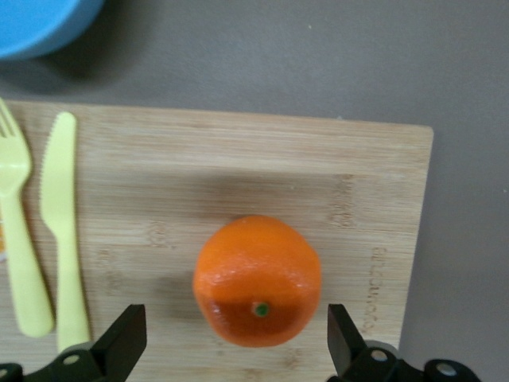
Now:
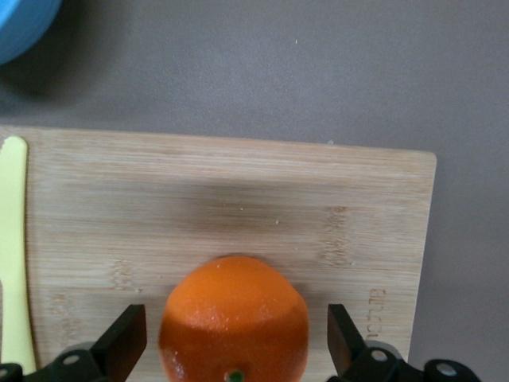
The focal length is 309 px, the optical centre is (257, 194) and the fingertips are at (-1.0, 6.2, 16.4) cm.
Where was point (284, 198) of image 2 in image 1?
[298, 167]
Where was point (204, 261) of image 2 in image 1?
[228, 222]
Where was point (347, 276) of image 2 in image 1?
[353, 236]
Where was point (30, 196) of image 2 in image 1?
[79, 164]
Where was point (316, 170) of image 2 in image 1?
[327, 142]
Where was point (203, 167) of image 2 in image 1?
[229, 139]
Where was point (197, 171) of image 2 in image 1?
[223, 142]
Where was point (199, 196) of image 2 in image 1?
[224, 164]
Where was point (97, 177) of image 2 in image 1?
[135, 148]
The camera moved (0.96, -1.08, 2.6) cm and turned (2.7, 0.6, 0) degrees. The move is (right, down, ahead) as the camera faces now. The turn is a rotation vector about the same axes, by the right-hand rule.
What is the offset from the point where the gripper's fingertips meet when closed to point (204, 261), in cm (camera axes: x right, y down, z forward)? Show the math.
In image 1: (228, 222)
Lens distortion: small
Without the rotation = (228, 222) rotated by (-2.7, -0.6, 0) degrees = (225, 237)
Shift in y = 237 - 261 = -24 px
Pixels from centre = 237 - 194 = 43 px
Depth = (focal length · move down - pixels from centre · move ahead) / shift = (309 · (-1.08) - 43 · 2.6) / (-24) = (-333.72 - 111.8) / (-24) = -445.52 / (-24) = 18.6 cm
Right of the camera = (x - centre x) · depth / focal length = (204 - 257) · 18.6 / 309 = -3.2 cm
Down from the camera = (y - centre y) · depth / focal length = (261 - 194) · 18.6 / 309 = 4.0 cm
Offset = (right, down, depth) - fingertips = (-3.2, 4.0, 18.6) - (-1.0, 6.2, 16.4) = (-2.2, -2.2, 2.2) cm
Between the fingers? no
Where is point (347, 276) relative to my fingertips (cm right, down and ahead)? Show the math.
In image 1: (353, 236)
Lens distortion: small
Without the rotation = (353, 236) rotated by (-2.7, -0.6, 0) degrees = (350, 251)
Shift in y = 251 - 276 = -25 px
Pixels from centre = 251 - 194 = 57 px
Depth = (focal length · move down - pixels from centre · move ahead) / shift = (309 · (-1.08) - 57 · 2.6) / (-25) = (-333.72 - 148.2) / (-25) = -481.92 / (-25) = 19.3 cm
Right of the camera = (x - centre x) · depth / focal length = (347 - 257) · 19.3 / 309 = 5.6 cm
Down from the camera = (y - centre y) · depth / focal length = (276 - 194) · 19.3 / 309 = 5.1 cm
Offset = (right, down, depth) - fingertips = (5.6, 5.1, 19.3) - (-1.0, 6.2, 16.4) = (6.6, -1.1, 2.9) cm
Between the fingers? no
